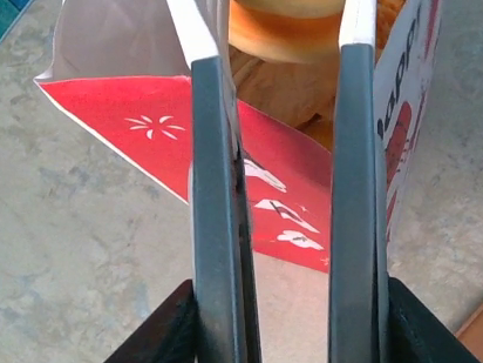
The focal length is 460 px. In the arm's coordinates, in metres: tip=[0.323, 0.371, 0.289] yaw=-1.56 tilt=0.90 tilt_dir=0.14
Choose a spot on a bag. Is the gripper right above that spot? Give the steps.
Bag: pixel (102, 66)
Going straight down, the gripper lands at: (355, 332)
Error right in the picture: about -0.083 m
Error up in the picture: about 0.094 m
Picture right, in the arm's axes = (cos(yaw), sin(yaw)) = (cos(-1.56), sin(-1.56)) = (0.011, -1.000)
Picture up, in the arm's axes = (-sin(yaw), cos(yaw)) = (1.000, 0.011)
Move = error right * picture right + error up * picture up = -0.083 * (0.011, -1.000) + 0.094 * (1.000, 0.011) = (0.093, 0.084) m
Target = tip + move = (0.323, 0.371) + (0.093, 0.084) = (0.416, 0.455) m
Length of the move = sqrt(0.093^2 + 0.084^2) = 0.125 m
Lined up (within 0.02 m)? 0.125 >= 0.02, so no
